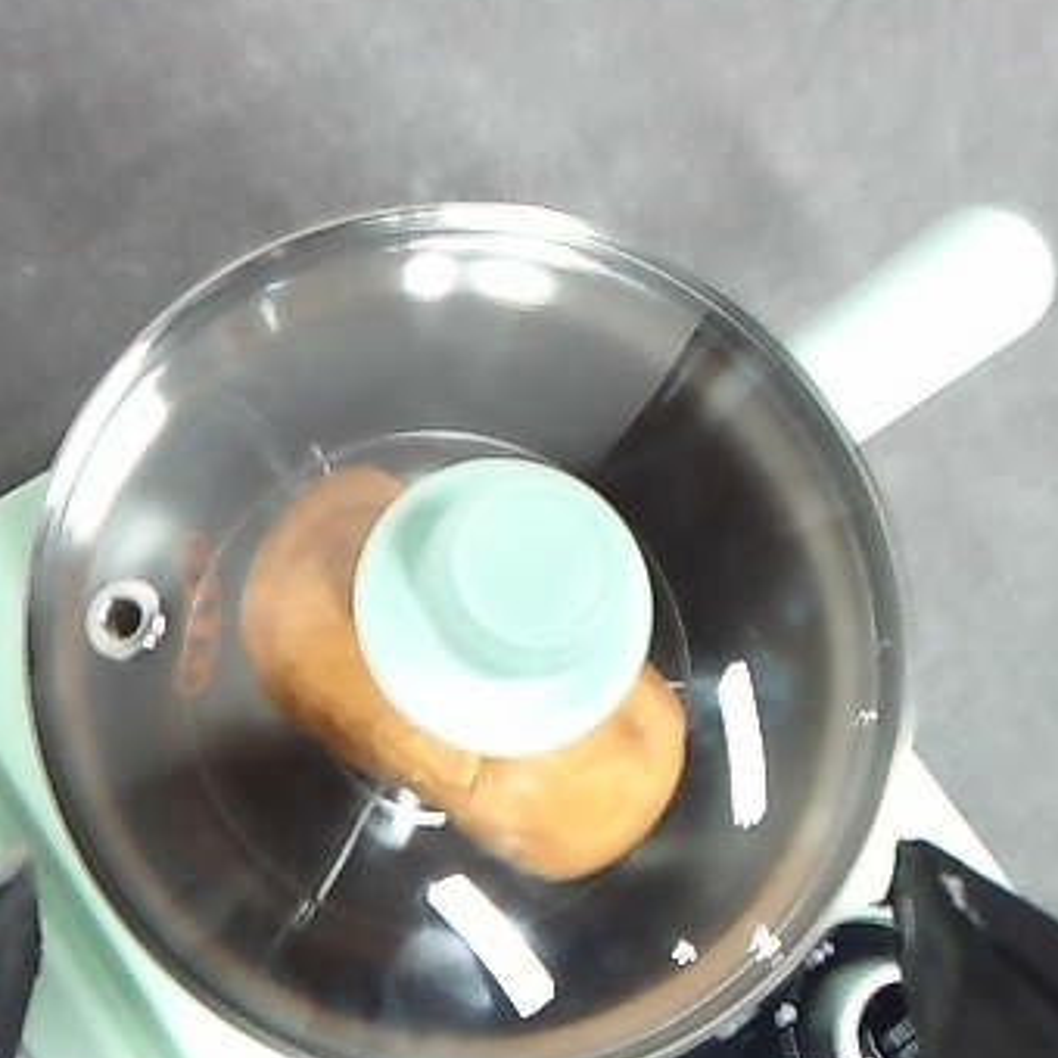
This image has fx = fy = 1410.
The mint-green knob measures 4.7 cm across.
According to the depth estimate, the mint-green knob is 20.9 cm from the camera.
